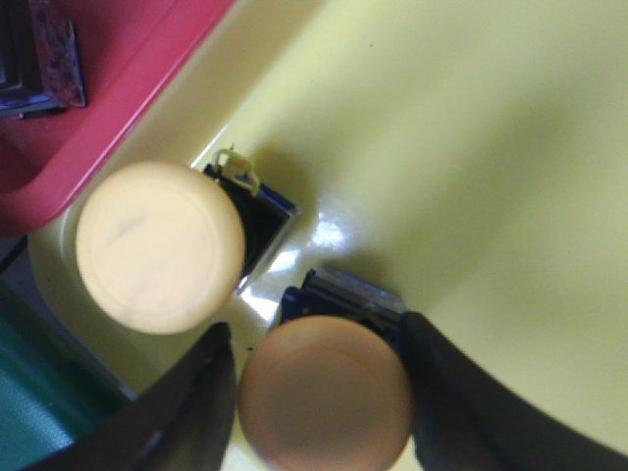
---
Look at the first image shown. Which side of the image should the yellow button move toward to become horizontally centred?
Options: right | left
right

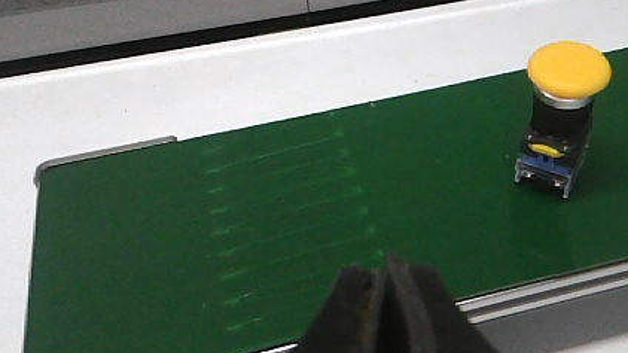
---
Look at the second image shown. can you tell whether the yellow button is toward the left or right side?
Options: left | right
right

